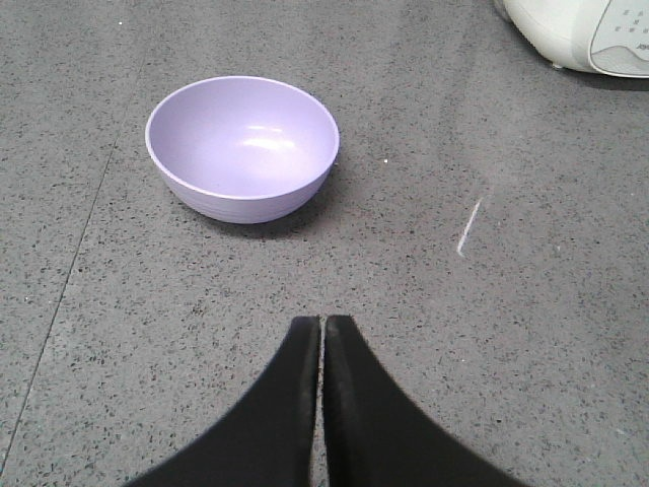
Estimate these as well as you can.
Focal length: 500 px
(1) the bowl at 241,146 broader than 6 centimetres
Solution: yes
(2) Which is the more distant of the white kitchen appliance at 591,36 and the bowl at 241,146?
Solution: white kitchen appliance
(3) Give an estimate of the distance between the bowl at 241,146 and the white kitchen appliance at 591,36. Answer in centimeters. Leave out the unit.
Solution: 37.0
